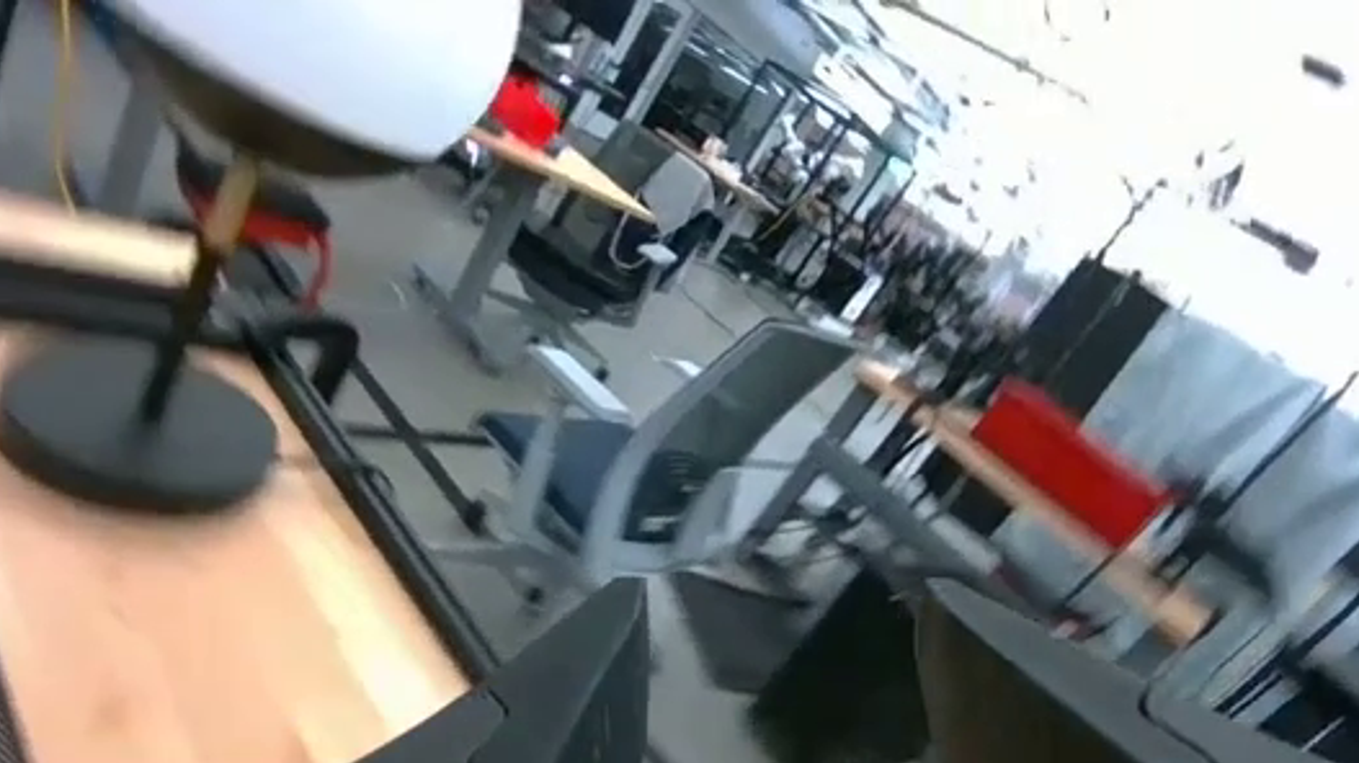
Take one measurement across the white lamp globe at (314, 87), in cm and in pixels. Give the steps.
Actual size ≈ 15.3 cm
Opposite edges: (168, 87), (496, 87)
Apparent size = 496 − 168 = 328 px
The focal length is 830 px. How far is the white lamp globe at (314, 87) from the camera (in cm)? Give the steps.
Distance = focal length × actual size / apparent size = 830 × 15.3 / 328 = 38.7 cm
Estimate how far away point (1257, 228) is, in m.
2.950
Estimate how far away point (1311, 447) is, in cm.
285.4
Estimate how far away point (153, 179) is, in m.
2.319
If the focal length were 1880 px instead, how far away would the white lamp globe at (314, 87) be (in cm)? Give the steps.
Distance = focal length × actual size / apparent size = 1880 × 15.3 / 328 = 87.7 cm
